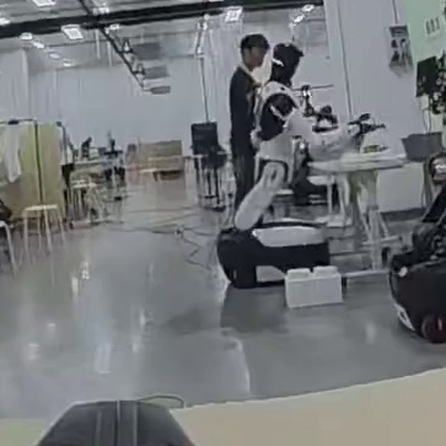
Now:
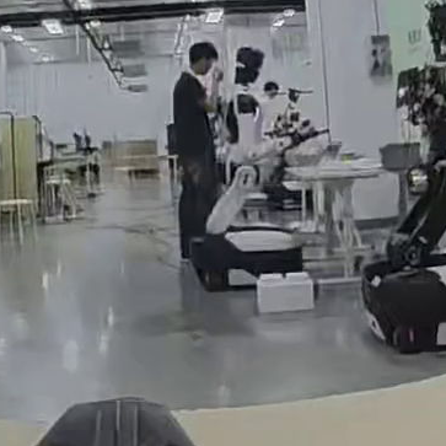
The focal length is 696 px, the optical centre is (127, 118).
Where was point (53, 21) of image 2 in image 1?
[72, 26]
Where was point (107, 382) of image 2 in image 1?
[141, 382]
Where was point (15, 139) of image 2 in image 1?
[39, 145]
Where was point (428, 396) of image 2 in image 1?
out of view
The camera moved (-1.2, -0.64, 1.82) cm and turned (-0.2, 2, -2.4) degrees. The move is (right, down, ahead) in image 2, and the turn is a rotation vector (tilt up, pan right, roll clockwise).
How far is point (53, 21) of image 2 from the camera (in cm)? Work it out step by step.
Same point in image 1: (72, 26)
Lens distortion: small
Without the rotation = (72, 26) rotated by (0.2, -2, 2.4) degrees = (51, 20)
Parallax in x = 51 - 53 = -2 px, too small to triangulate
Estimated depth ≈ 835.2 cm
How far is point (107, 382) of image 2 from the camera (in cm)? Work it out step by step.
Same point in image 1: (141, 382)
Lens distortion: too large to triangulate
Estimated depth ≈ 280.8 cm
